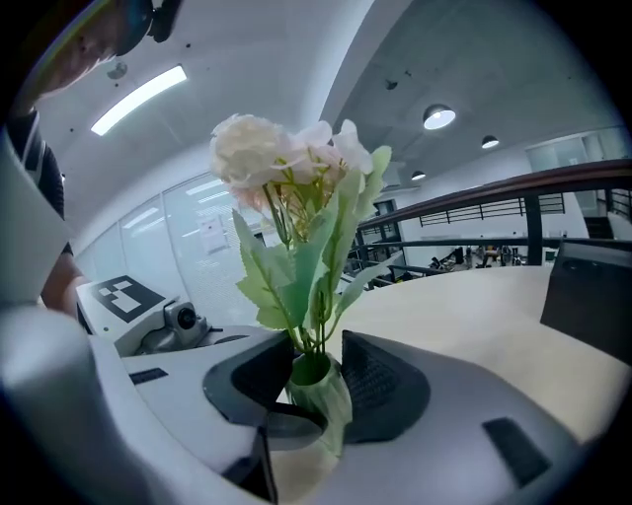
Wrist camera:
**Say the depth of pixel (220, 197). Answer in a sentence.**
The image puts pixel (220, 197) at a depth of 5.8 ft.

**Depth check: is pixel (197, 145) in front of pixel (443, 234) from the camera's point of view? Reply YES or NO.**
YES

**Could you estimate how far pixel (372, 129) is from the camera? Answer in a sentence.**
The distance from the camera to pixel (372, 129) is 9.5 ft.

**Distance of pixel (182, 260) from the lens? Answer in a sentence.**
Looking through the camera, pixel (182, 260) is about 5.5 ft away.

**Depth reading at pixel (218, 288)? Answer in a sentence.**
The distance between the lens and pixel (218, 288) is 6.1 ft.

